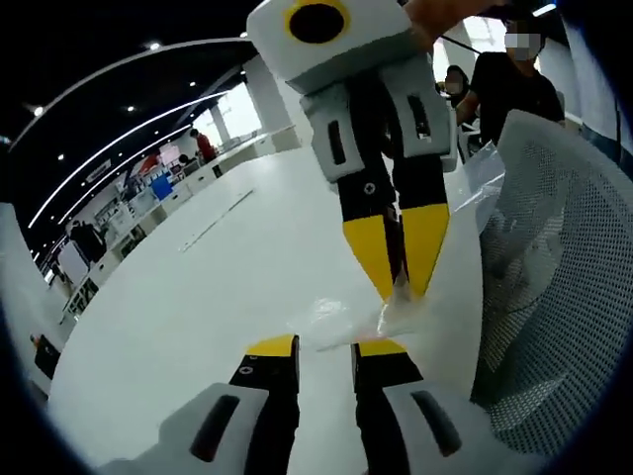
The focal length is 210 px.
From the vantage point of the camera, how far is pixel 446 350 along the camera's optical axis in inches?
5.35

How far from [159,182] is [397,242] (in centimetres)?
271.2

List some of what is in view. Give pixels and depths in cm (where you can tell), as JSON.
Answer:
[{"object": "white table", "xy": [187, 296], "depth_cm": 30.4}, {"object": "clear plastic zip bag", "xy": [341, 319]}]

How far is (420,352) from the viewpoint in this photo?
0.14 m

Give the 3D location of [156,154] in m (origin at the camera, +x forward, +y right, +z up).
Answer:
(4.277, -4.770, 2.438)

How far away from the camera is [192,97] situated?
153.61 inches

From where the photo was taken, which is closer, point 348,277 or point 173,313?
point 348,277

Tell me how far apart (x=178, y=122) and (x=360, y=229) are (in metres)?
7.30

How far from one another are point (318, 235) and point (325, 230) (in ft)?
0.05

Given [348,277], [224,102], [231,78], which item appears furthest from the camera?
[224,102]

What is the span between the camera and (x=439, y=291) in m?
0.18

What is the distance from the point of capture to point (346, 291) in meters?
0.23

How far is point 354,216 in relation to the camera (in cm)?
11.6

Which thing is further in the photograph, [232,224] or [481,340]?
[232,224]

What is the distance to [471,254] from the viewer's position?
20.2cm

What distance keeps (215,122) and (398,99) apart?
7011 millimetres

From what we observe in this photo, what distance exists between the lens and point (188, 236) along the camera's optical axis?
533mm

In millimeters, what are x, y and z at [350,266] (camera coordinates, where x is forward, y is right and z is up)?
(254, 35, -34)
